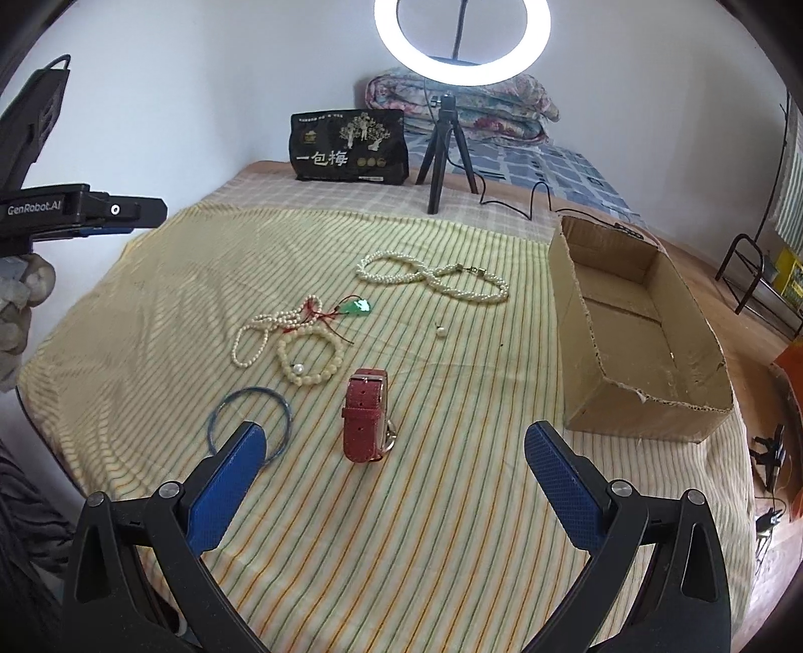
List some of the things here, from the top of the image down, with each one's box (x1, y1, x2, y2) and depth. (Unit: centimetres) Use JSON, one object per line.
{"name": "black tripod", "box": [416, 93, 478, 214], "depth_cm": 40.2}
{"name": "black snack bag", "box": [289, 110, 409, 185], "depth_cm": 50.1}
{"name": "cardboard box", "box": [549, 216, 733, 443], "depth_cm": 24.0}
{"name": "white pearl necklace", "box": [356, 251, 509, 303], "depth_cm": 31.7}
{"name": "white pearl necklace", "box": [230, 295, 344, 386], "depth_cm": 27.8}
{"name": "red leather watch", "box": [341, 369, 396, 463], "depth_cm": 16.0}

